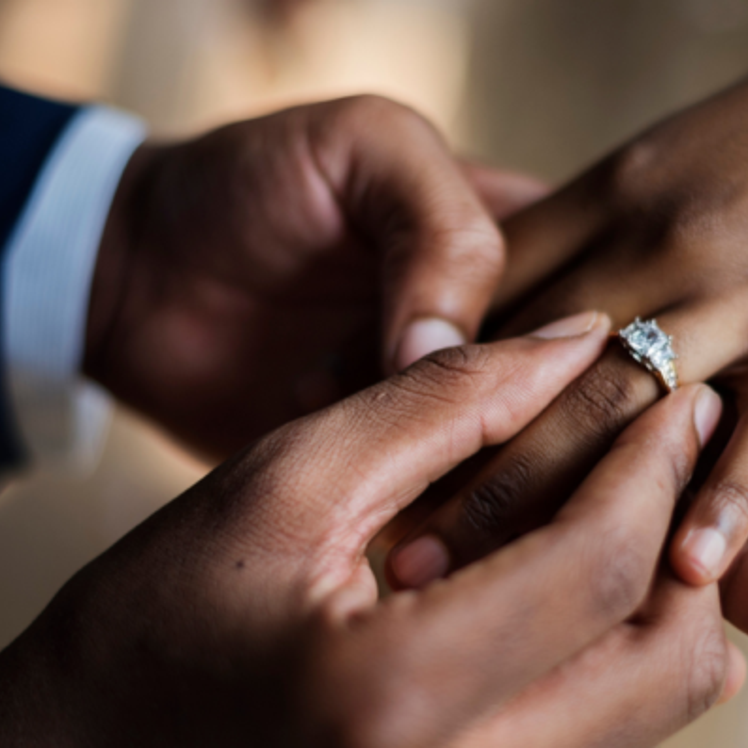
From where this photo was taken, how far away is the white dress shirt cuff?
Its depth is about 0.214 m.

